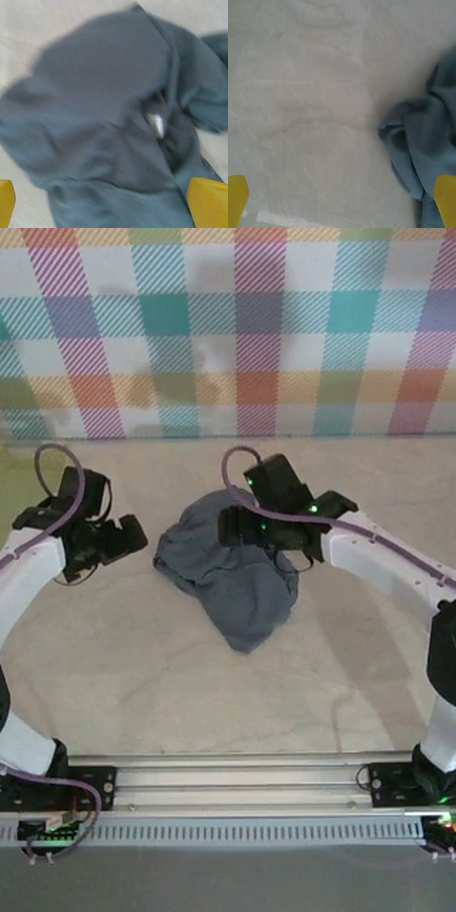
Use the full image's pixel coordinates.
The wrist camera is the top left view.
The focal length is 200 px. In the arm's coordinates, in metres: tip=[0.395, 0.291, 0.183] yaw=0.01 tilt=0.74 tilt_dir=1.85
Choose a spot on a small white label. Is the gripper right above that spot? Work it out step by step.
Small white label: pixel (156, 124)
Going straight down, the gripper lands at: (127, 176)
Gap right in the image: about 0.032 m
Gap up in the image: about 0.052 m
Image right, in the arm's axes = (cos(yaw), sin(yaw)) = (cos(0.01), sin(0.01)) = (1.000, 0.010)
Image up, in the arm's axes = (-sin(yaw), cos(yaw)) = (-0.010, 1.000)
Move = gap right * image right + gap up * image up = 0.032 * (1.000, 0.010) + 0.052 * (-0.010, 1.000) = (0.031, 0.052) m
Goal = tip + move = (0.395, 0.291) + (0.031, 0.052) = (0.426, 0.343) m
Length of the move = sqrt(0.031^2 + 0.052^2) = 0.061 m
Lined up (within 0.02 m)? 0.061 >= 0.02, so no
